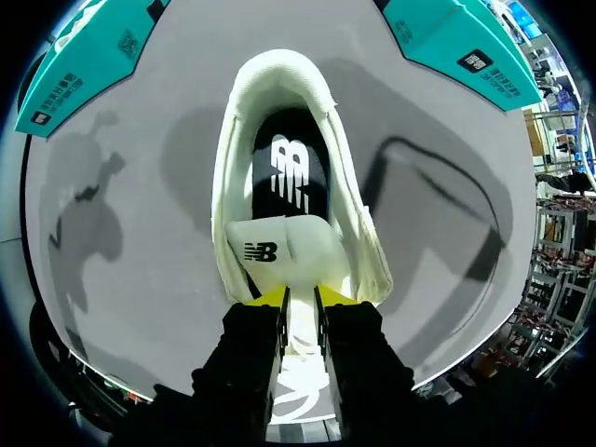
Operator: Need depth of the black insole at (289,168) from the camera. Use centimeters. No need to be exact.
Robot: 14 centimeters.
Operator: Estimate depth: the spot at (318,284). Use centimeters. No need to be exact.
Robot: 10 centimeters.
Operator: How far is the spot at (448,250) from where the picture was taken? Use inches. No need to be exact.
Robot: 9 inches.
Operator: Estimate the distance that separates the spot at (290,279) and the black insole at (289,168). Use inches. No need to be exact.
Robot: 3 inches.
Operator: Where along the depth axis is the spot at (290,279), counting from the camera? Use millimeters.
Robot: 108 millimeters.
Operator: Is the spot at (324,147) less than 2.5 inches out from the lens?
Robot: No.
